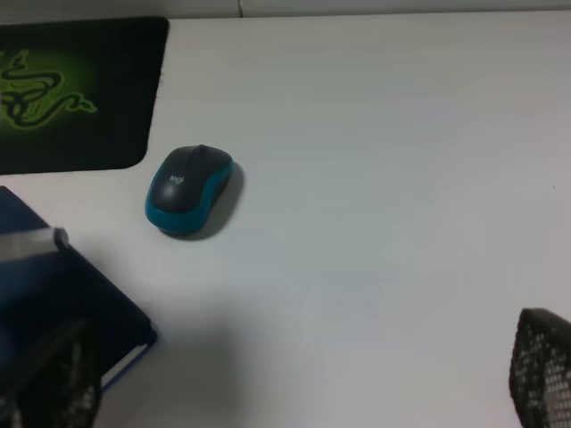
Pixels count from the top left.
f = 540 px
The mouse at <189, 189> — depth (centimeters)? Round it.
Approximately 43 cm
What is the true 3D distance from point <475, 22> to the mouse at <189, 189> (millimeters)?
Approximately 371 mm
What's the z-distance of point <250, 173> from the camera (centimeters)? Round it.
Approximately 48 cm
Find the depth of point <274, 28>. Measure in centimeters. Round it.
Approximately 60 cm
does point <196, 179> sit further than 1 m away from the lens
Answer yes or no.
No
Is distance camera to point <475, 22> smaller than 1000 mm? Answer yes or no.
Yes
